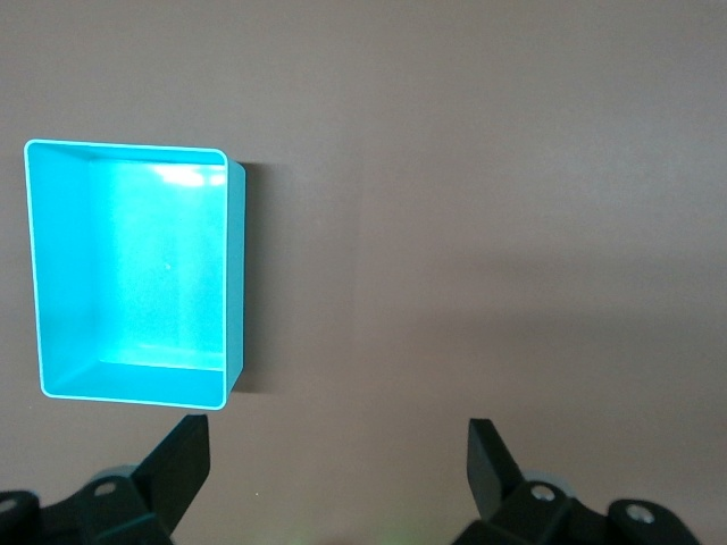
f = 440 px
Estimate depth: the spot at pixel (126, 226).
62 centimeters.
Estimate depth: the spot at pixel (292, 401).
66 centimeters.
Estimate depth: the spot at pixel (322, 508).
69 centimeters.
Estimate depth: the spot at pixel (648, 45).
56 centimeters.
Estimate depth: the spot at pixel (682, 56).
56 centimeters.
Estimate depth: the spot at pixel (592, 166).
59 centimeters.
